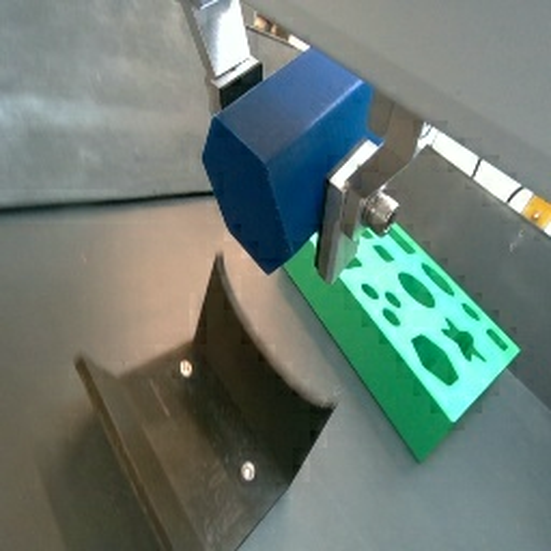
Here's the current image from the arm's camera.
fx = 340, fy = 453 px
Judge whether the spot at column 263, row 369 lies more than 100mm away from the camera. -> Yes.
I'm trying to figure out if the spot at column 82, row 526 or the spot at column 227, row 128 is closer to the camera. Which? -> spot at column 227, row 128
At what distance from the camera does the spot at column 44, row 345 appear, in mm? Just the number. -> 241
